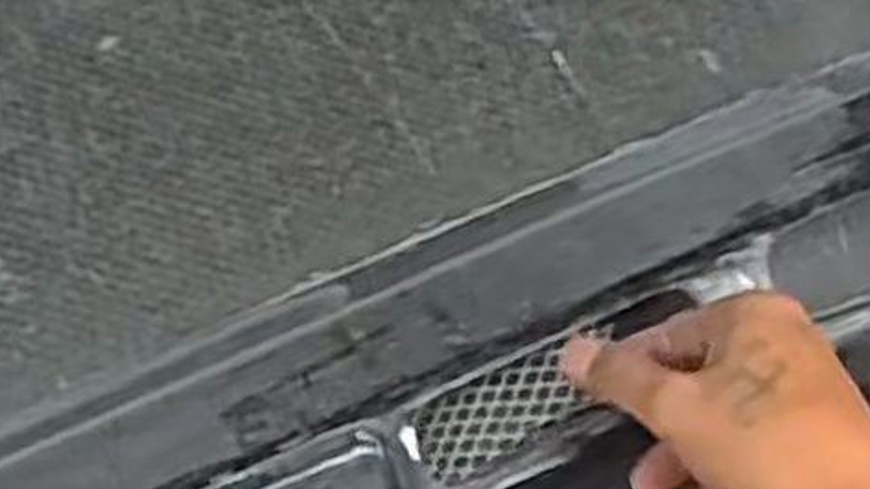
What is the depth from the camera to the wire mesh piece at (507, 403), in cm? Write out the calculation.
Edges: (419, 459), (568, 384)
Physical size across the line of sight ≈ 6.7 cm
Apparent size = sqrt((568 - 419)^2 + (459 - 384)^2) = 167 px
Focal length ≈ 1370 px
Depth = focal length * physical size / apparent size = 1370 * 6.7 / 167 = 55.0 cm
